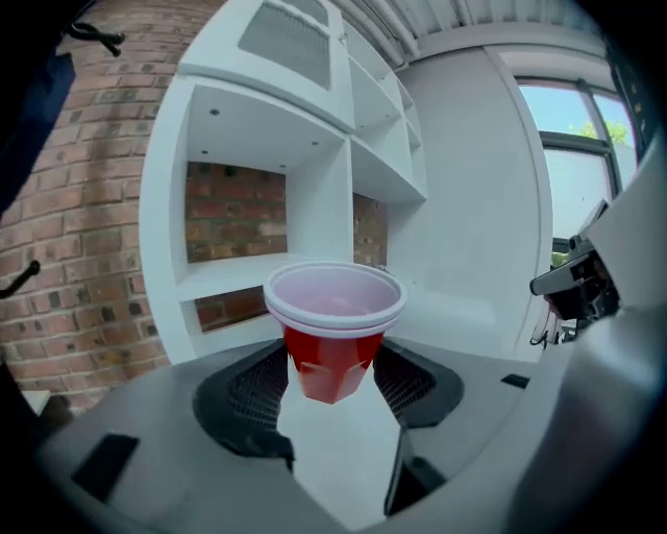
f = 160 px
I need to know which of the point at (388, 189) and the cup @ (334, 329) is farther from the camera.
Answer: point at (388, 189)
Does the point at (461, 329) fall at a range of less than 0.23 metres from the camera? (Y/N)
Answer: N
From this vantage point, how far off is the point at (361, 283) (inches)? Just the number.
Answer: 3.7
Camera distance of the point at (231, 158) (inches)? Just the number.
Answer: 10.7
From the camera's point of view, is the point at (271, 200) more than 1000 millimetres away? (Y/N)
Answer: N
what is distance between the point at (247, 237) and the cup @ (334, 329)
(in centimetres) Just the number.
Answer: 48.2
